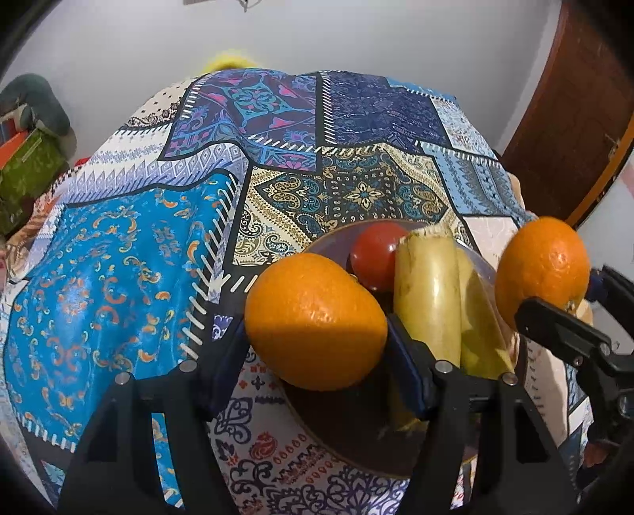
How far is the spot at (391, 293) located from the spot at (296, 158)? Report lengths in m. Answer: 0.179 meters
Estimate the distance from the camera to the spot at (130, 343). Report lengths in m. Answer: 0.116 meters
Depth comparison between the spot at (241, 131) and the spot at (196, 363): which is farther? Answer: The spot at (241, 131)
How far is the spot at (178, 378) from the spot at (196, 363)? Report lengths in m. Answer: 0.010 meters
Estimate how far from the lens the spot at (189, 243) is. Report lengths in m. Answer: 0.149 meters
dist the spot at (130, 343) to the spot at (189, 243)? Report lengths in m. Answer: 0.081 meters
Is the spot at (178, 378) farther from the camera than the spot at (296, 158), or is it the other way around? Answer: The spot at (296, 158)
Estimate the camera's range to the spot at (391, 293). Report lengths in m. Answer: 0.161 meters
